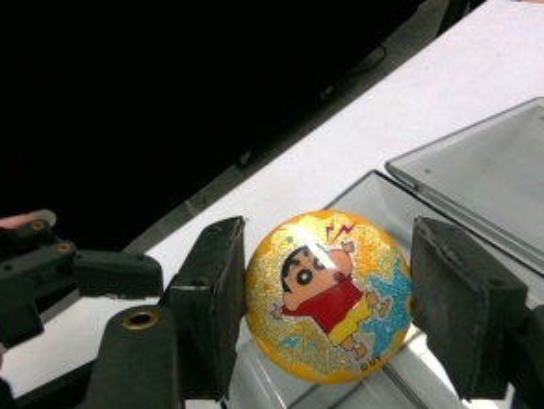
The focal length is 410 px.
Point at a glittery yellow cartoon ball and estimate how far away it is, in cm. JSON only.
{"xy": [327, 287], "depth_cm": 8.8}
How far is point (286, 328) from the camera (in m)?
0.086
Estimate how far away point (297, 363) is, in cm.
8.4
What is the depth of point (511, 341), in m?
0.065
